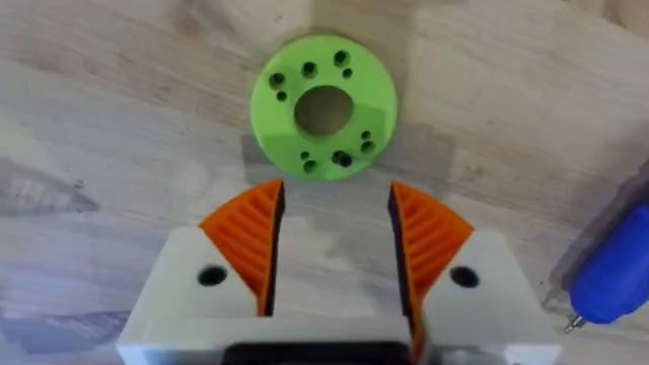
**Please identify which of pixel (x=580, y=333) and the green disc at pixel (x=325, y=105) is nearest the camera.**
the green disc at pixel (x=325, y=105)

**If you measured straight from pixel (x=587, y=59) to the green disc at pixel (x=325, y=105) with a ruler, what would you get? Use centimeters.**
17.7 cm

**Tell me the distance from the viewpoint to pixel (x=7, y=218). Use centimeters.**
26.3 cm

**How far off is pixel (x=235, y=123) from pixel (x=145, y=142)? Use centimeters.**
6.1 cm

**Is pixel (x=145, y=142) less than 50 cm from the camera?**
yes

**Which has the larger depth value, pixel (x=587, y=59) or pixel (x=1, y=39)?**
pixel (x=587, y=59)

